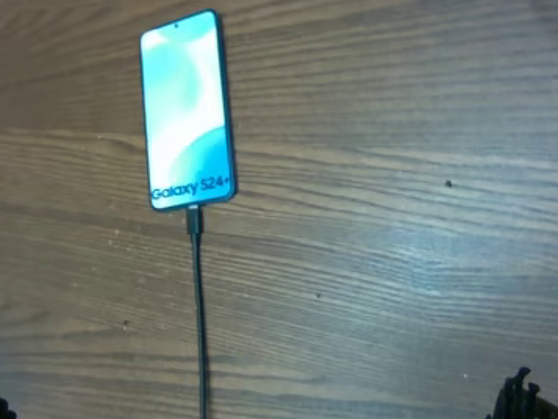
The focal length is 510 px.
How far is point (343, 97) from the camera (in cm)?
36.9
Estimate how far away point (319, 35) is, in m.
0.38
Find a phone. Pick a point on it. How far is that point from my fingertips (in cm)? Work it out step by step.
Where the fingertips would meet: at (245, 410), depth ≈ 9.5 cm
Phone: at (183, 77), depth ≈ 41.4 cm
Forward = object depth - fingertip depth = 41.4 - 9.5 = 31.9 cm
Right of the fingertips ≈ -5.1 cm
Down from the fingertips ≈ -15.5 cm
Straight-line distance = √(forward² + right² + down²) = √(31.9² + (-5.1)² + (-15.5)²) = 35.8 cm
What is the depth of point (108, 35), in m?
0.46
